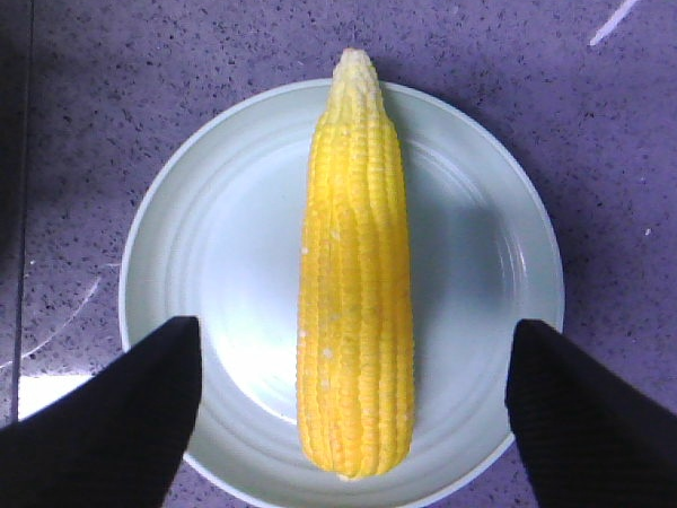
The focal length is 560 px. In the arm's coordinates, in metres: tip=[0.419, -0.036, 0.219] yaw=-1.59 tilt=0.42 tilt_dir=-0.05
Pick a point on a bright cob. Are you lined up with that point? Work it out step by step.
Bright cob: at (351, 192)
Where the gripper would land: (354, 306)
Error right in the image ≈ -0.002 m
Error up in the image ≈ 0.045 m
Image right, in the arm's axes = (cos(yaw), sin(yaw)) = (cos(-1.59), sin(-1.59)) = (-0.019, -1.000)
Image up, in the arm's axes = (-sin(yaw), cos(yaw)) = (1.000, -0.019)
Move = error right × image right + error up × image up = -0.002 × (-0.019, -1.000) + 0.045 × (1.000, -0.019) = (0.045, 0.001) m
New position = tip + move = (0.419, -0.036) + (0.045, 0.001) = (0.464, -0.035) m
Distance to move = √(0.045² + 0.001²) = 0.045 m
Lined up (within 0.02 m)? 0.045 ≥ 0.02, so no
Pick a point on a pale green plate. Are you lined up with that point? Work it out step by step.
Pale green plate: at (474, 260)
Where the gripper would land: (354, 306)
Error right in the image ≈ 0.059 m
Error up in the image ≈ 0.018 m
Image right, in the arm's axes = (cos(yaw), sin(yaw)) = (cos(-1.59), sin(-1.59)) = (-0.019, -1.000)
Image up, in the arm's axes = (-sin(yaw), cos(yaw)) = (1.000, -0.019)
Move = error right × image right + error up × image up = 0.059 × (-0.019, -1.000) + 0.018 × (1.000, -0.019) = (0.017, -0.059) m
New position = tip + move = (0.419, -0.036) + (0.017, -0.059) = (0.436, -0.095) m
Distance to move = √(0.017² + (-0.059)²) = 0.061 m
Lined up (within 0.02 m)? 0.061 ≥ 0.02, so no
